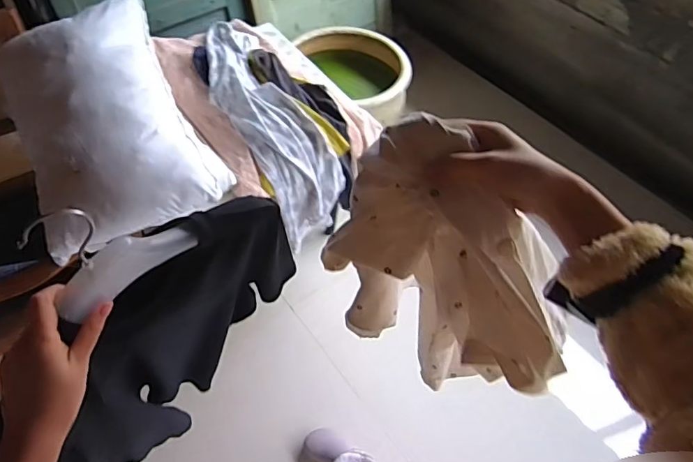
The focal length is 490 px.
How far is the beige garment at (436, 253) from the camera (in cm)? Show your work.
Edges: (434, 115), (434, 391)
Physical size ≈ 32.3 cm
Size in the image = 391 − 115 = 276 px
Distance = focal length × physical size ÷ size in the image = 490 × 32.3 ÷ 276 = 57.3 cm
